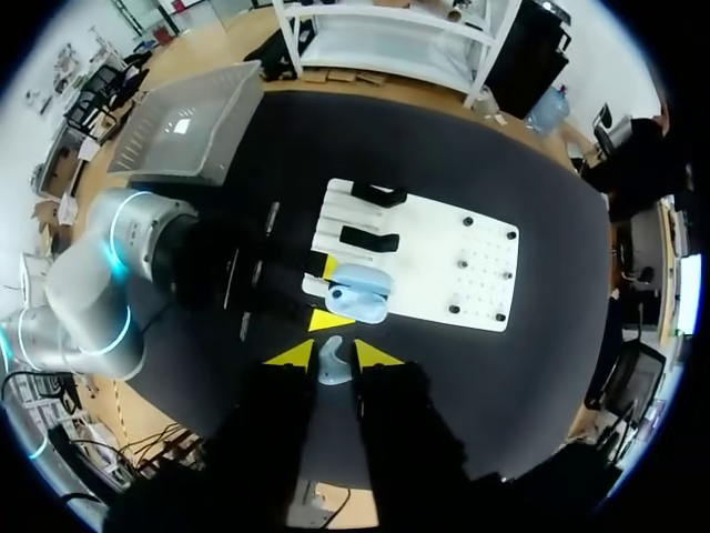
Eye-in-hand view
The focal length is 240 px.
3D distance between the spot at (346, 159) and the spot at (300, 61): 139 centimetres
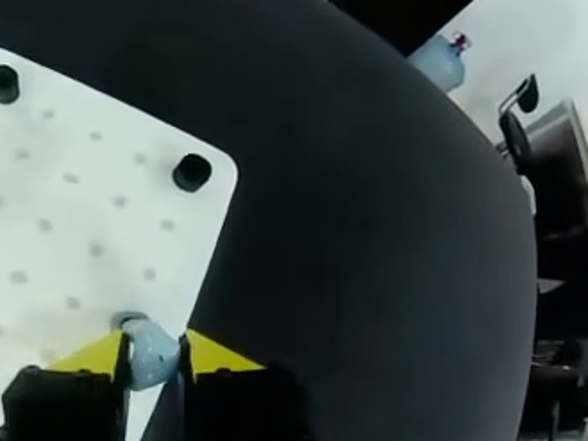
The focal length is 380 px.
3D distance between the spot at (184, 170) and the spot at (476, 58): 198 centimetres
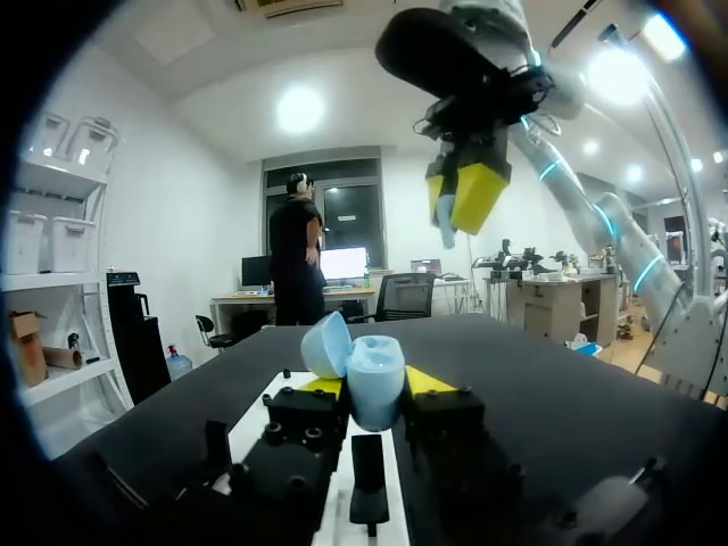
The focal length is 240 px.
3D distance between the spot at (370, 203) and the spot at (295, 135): 128 centimetres
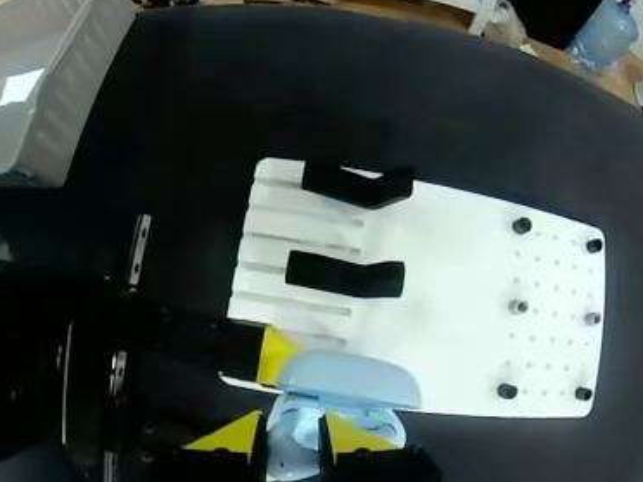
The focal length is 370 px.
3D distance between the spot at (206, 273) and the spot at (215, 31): 23 centimetres
